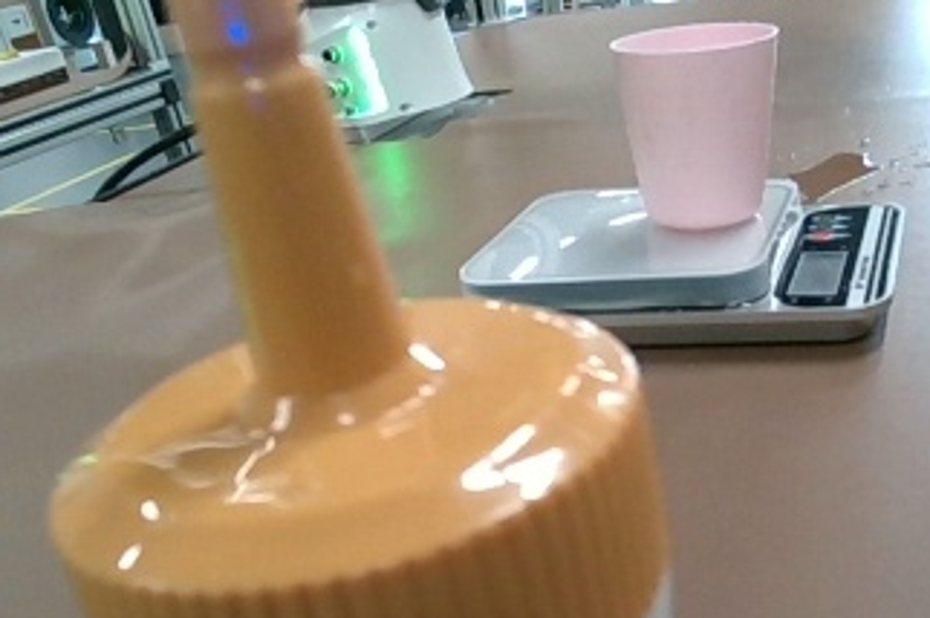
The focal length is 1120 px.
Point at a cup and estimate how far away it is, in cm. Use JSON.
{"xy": [697, 85], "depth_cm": 48.1}
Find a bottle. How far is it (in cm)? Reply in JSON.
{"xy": [362, 547], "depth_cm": 7.5}
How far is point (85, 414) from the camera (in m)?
0.53
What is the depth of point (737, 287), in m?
0.48
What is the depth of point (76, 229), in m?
0.87
